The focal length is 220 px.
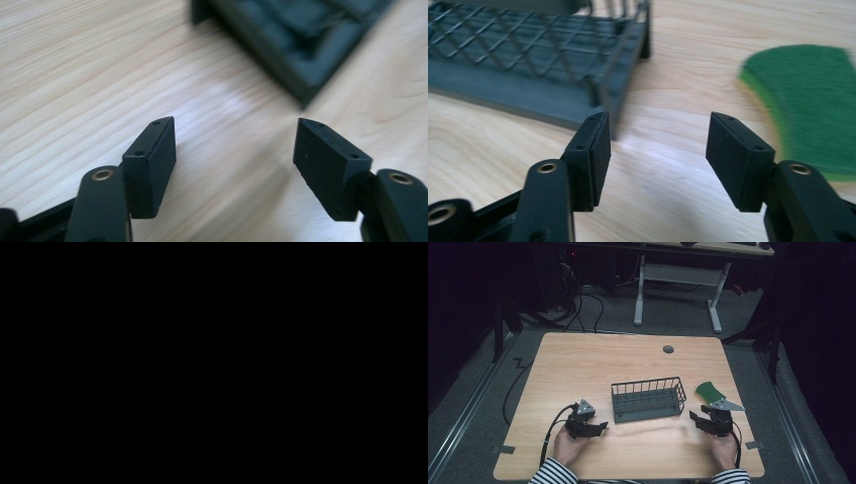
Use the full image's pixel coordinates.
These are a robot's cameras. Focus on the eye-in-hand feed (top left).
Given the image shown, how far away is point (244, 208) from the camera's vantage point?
0.103 m

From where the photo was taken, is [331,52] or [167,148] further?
[331,52]

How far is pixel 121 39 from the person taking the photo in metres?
0.141

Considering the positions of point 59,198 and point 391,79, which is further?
point 391,79

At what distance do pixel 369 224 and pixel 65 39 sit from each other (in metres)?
0.176

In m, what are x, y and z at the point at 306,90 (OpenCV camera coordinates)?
(0.050, -0.017, 0.118)

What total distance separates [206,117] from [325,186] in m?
0.068

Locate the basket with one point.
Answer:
(301, 46)

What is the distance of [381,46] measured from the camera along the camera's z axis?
0.520ft

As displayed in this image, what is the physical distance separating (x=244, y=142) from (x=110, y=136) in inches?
2.76

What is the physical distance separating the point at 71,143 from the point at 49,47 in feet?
0.221

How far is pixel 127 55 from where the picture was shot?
13.5 cm

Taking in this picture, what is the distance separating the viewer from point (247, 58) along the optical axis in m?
0.143

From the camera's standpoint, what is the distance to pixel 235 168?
111 millimetres

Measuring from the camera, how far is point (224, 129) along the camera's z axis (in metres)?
0.120

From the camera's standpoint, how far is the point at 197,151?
11.3 centimetres

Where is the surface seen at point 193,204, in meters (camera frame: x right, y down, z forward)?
(-0.010, 0.039, 0.102)

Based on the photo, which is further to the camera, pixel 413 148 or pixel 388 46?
pixel 388 46
